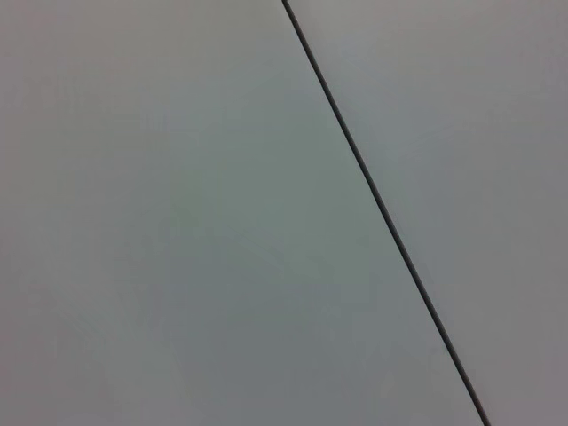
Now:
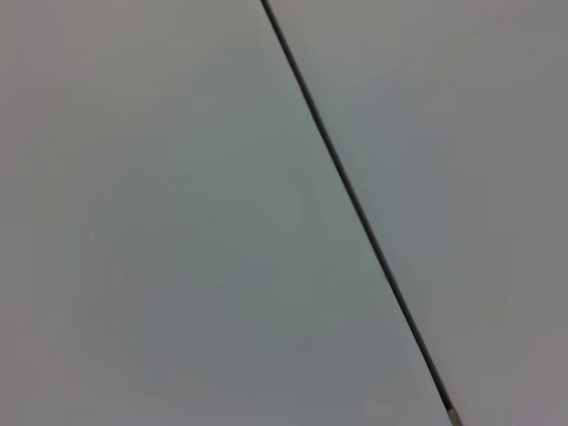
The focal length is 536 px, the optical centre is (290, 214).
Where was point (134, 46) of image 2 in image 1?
[233, 155]
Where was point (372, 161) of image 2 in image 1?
[431, 246]
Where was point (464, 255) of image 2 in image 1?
[518, 330]
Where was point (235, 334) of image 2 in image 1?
[316, 397]
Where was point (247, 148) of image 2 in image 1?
[324, 236]
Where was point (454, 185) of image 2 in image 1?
[506, 268]
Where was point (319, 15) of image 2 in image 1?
[382, 126]
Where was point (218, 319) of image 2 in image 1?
[302, 384]
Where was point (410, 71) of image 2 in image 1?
[462, 170]
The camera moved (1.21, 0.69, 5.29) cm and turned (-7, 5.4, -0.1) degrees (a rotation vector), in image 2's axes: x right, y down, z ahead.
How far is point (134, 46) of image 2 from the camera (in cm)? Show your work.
In image 1: (233, 155)
Lens distortion: small
With the camera's turn undone = (233, 155) rotated by (7, -5.4, 0.1) degrees = (180, 86)
Shift in x = 180 − 134 = 46 px
Pixels from centre = 180 − 290 = -110 px
Depth = (focal length × move right − pixels from centre × move ahead) ÷ shift = (536 × 1.21 − (-110) × 5.29) ÷ 46 = (648.56 − (-581.9)) ÷ 46 = 1230.46 ÷ 46 = 26.7 cm
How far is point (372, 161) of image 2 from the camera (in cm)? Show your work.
In image 1: (431, 246)
Lens distortion: small
With the camera's turn undone = (431, 246) rotated by (7, -5.4, 0.1) degrees = (378, 181)
Shift in y = 181 − 161 = 20 px
Pixels from centre = 181 − 214 = -33 px
Depth = (focal length × move down − pixels from centre × move ahead) ÷ shift = (536 × 0.69 − (-33) × 5.29) ÷ 20 = (369.84 − (-174.57)) ÷ 20 = 544.41 ÷ 20 = 27.2 cm
